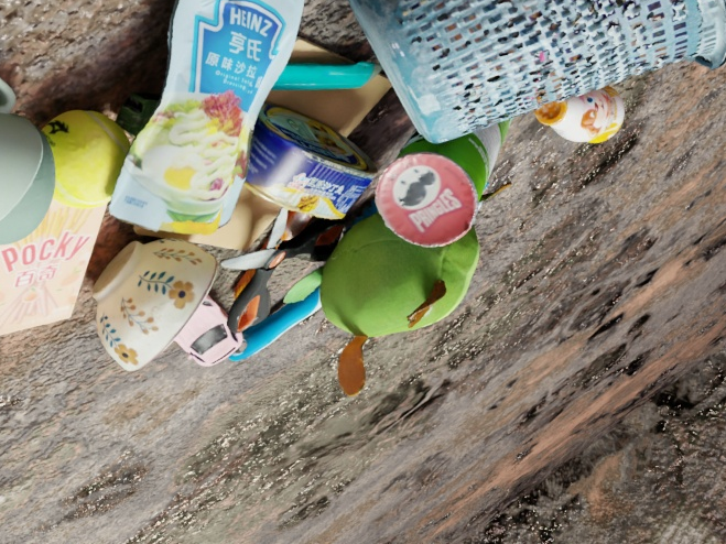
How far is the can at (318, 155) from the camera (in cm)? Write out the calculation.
Opposite edges: (252, 135), (371, 183)
Actual size ≈ 10.0 cm
Size in the image = √((371 - 252)² + (183 - 135)²) = 128 px
Focal length ≈ 1010 px
Depth = focal length · actual size / size in the image = 1010 · 10.0 / 128 = 78.9 cm
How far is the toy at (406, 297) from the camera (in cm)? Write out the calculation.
Opposite edges: (337, 367), (479, 244)
Actual size ≈ 16.1 cm
Size in the image = √((479 - 337)² + (367 - 244)²) = 188 px
Depth = focal length · actual size / size in the image = 1010 · 16.1 / 188 = 86.5 cm
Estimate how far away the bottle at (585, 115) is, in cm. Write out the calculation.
Opposite edges: (539, 122), (623, 99)
Actual size ≈ 8.8 cm
Size in the image = √((623 - 539)² + (122 - 99)²) = 87 px
Depth = focal length · actual size / size in the image = 1010 · 8.8 / 87 = 102.2 cm
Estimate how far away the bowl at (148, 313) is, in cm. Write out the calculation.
Opposite edges: (197, 246), (112, 358)
Actual size ≈ 11.2 cm
Size in the image = √((197 - 112)² + (358 - 246)²) = 141 px
Depth = focal length · actual size / size in the image = 1010 · 11.2 / 141 = 80.2 cm
